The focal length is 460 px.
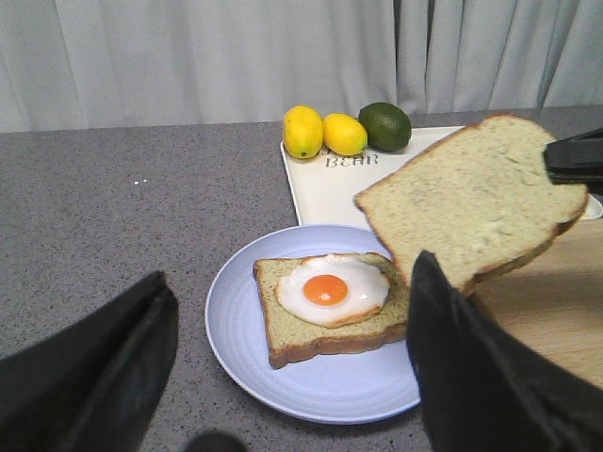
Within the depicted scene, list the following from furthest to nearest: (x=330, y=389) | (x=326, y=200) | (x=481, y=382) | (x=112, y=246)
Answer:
(x=326, y=200), (x=112, y=246), (x=330, y=389), (x=481, y=382)

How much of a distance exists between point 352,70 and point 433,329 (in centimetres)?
72.7

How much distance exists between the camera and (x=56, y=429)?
6.6 cm

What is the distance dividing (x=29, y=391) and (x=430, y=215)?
0.989ft

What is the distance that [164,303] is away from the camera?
0.326 ft

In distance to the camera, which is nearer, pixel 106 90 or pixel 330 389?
pixel 330 389

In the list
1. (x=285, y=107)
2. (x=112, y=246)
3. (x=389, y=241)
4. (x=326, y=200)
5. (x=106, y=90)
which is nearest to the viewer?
(x=389, y=241)

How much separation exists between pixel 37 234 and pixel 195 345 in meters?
0.26

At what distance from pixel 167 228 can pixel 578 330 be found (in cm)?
43.4

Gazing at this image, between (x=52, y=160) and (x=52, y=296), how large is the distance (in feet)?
0.97

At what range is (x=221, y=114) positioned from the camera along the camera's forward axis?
31.00 inches

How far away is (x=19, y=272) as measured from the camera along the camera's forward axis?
19.06 inches

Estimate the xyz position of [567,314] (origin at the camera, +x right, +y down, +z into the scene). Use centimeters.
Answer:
(24.1, 9.9, 42.4)

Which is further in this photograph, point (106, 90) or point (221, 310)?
point (106, 90)

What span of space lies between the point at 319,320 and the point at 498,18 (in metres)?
0.63

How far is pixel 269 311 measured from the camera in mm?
409

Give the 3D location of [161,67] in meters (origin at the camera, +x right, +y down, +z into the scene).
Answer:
(-0.219, -0.214, 0.723)

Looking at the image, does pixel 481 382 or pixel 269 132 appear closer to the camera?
pixel 481 382

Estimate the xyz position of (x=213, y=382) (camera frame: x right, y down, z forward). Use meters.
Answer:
(-0.072, 0.145, 0.378)

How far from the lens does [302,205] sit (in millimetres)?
592

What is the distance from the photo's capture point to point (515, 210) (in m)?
0.32

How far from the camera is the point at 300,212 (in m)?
0.57

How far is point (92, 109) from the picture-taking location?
29.38 inches
